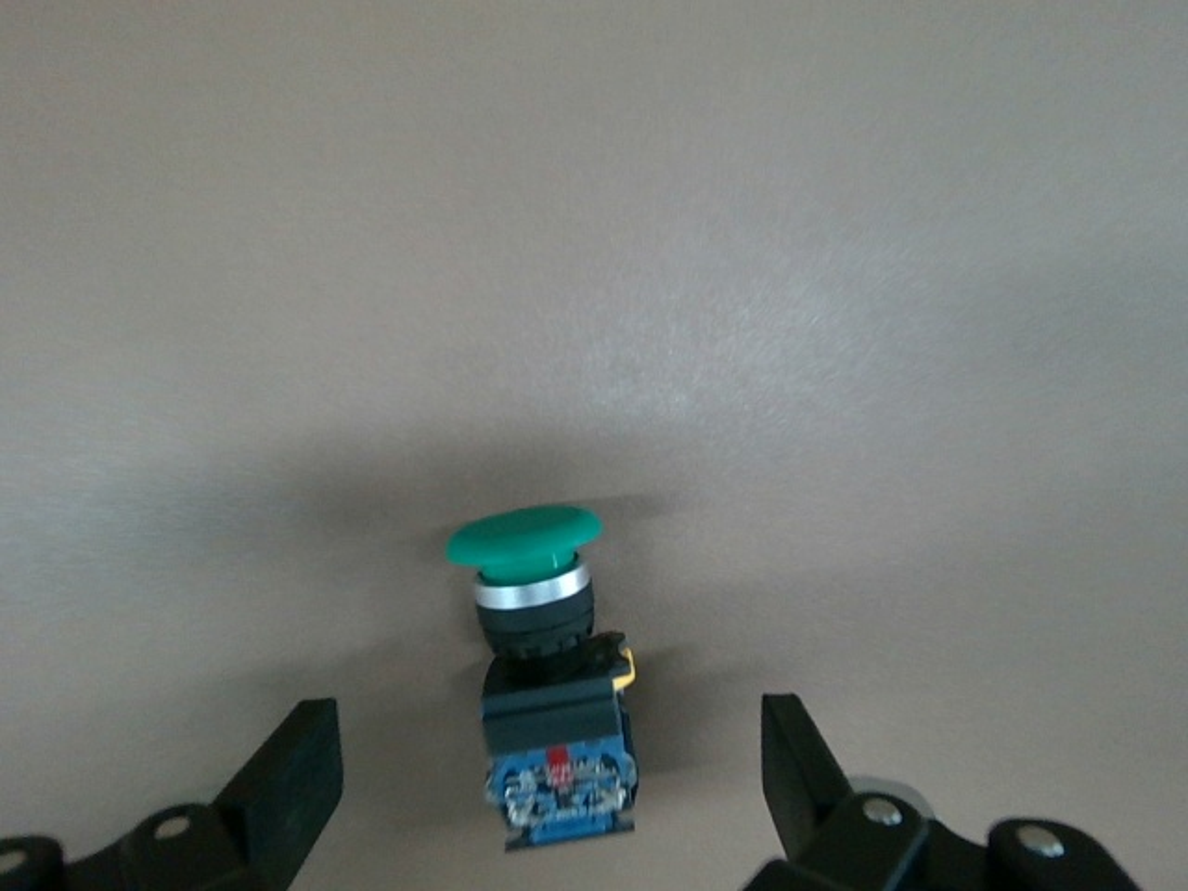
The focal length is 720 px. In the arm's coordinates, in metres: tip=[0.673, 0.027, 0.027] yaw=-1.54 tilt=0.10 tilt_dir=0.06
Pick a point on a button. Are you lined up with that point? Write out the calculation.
Button: at (550, 706)
Going straight down, the gripper lands at: (551, 709)
Gap right in the image ≈ 0.000 m
Gap up in the image ≈ 0.001 m
Image right, in the arm's axes = (cos(yaw), sin(yaw)) = (cos(-1.54), sin(-1.54)) = (0.031, -1.000)
Image up, in the arm's axes = (-sin(yaw), cos(yaw)) = (1.000, 0.031)
Move = gap right × image right + gap up × image up = 0.000 × (0.031, -1.000) + 0.001 × (1.000, 0.031) = (0.001, 0.000) m
New position = tip + move = (0.673, 0.027) + (0.001, 0.000) = (0.674, 0.027) m
Distance to move = √(0.001² + 0.000²) = 0.001 m
Lined up (within 0.02 m)? 0.001 < 0.02, so yes
